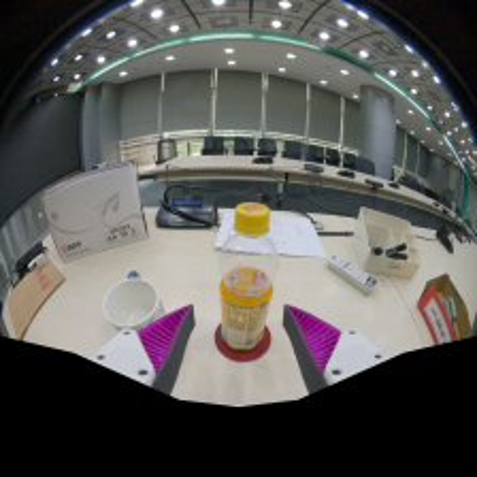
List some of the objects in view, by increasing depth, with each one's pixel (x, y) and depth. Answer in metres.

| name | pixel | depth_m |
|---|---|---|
| orange juice bottle | [248, 260] | 0.157 |
| red round coaster | [254, 354] | 0.238 |
| white mug | [133, 303] | 0.272 |
| white remote control | [352, 273] | 0.364 |
| beige storage box | [373, 226] | 0.430 |
| white paper sheet | [290, 235] | 0.531 |
| black office chair | [363, 165] | 2.640 |
| black office chair | [214, 145] | 4.145 |
| black office chair | [243, 145] | 4.256 |
| black office chair | [265, 145] | 4.473 |
| black office chair | [292, 150] | 4.539 |
| black office chair | [314, 154] | 4.642 |
| black office chair | [333, 156] | 4.852 |
| black office chair | [348, 160] | 5.001 |

